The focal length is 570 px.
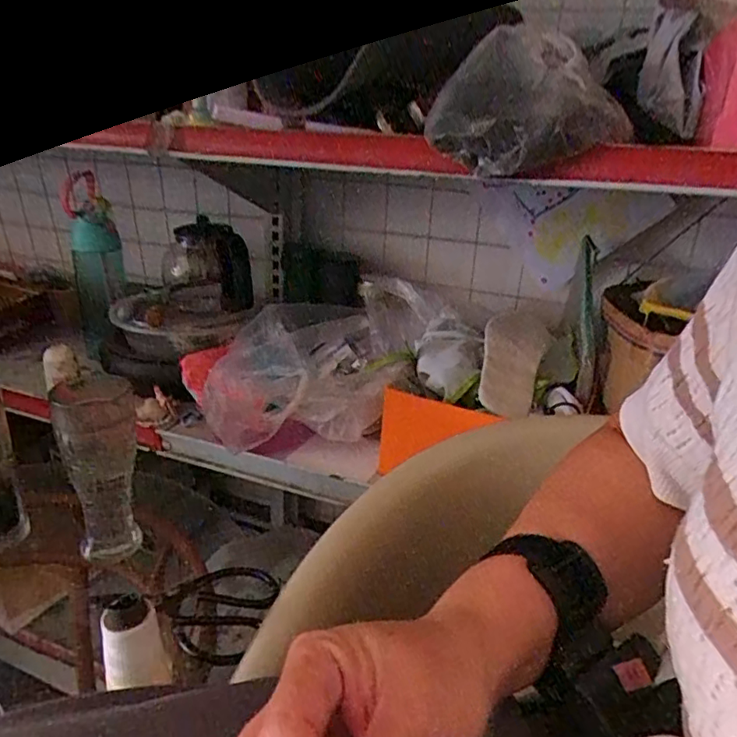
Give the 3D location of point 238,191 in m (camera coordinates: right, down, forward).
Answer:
(-0.184, -0.249, 0.806)

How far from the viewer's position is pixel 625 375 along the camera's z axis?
0.661m

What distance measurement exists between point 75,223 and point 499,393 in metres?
0.727

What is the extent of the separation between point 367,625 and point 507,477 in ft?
1.062

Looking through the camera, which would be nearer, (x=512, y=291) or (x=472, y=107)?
(x=472, y=107)

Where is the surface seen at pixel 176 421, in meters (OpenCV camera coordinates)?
(-0.268, 0.074, 0.798)

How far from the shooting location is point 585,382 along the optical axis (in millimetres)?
681

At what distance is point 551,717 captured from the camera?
0.851 feet

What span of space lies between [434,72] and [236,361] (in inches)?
16.29

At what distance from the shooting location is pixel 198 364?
765 mm

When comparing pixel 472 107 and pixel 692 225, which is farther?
pixel 692 225

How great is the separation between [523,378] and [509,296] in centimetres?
21.6

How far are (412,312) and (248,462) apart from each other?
32.1 cm

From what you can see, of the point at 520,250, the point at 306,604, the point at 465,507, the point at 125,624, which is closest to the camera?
the point at 125,624

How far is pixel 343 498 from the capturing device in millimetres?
718

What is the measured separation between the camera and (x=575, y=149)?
507 mm

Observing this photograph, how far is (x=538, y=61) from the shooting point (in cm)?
55.5

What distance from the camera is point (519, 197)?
81.5 cm

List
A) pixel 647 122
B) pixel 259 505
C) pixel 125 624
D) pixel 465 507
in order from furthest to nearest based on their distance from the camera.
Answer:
pixel 259 505 → pixel 647 122 → pixel 465 507 → pixel 125 624

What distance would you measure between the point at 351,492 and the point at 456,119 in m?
0.439

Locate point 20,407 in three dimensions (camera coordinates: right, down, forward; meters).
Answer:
(-0.484, 0.055, 0.798)

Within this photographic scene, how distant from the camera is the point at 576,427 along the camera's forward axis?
1.760 feet
